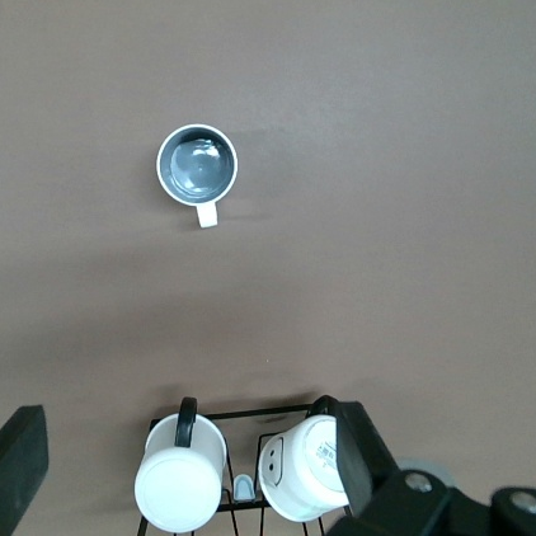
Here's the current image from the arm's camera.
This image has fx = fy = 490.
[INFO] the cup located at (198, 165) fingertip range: 425 mm
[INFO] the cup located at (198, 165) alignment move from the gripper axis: 15 mm to the left, then 90 mm up
